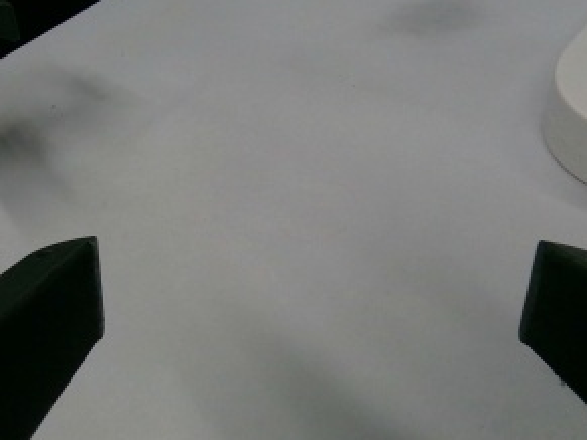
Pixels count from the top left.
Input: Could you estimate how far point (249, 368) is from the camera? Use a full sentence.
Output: The depth of point (249, 368) is 17.4 centimetres.
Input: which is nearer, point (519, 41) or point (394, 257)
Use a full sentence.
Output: In this photo, of point (519, 41) and point (394, 257), the one closer to the camera is point (394, 257).
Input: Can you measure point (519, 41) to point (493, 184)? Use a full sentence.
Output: Point (493, 184) lies at a distance from point (519, 41) of about 11.3 centimetres.
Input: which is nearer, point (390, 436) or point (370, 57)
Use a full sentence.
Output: For point (390, 436) versus point (370, 57), closer to the camera is point (390, 436).
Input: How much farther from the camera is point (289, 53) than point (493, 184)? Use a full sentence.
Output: Along the optical axis, point (289, 53) is offset behind point (493, 184) by 11.9 centimetres.
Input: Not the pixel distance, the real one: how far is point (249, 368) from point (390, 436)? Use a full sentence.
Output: The estimated distance from point (390, 436) to point (249, 368) is 5.8 centimetres.
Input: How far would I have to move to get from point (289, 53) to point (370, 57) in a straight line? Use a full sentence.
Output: distance from point (289, 53) to point (370, 57) is roughly 6.3 centimetres
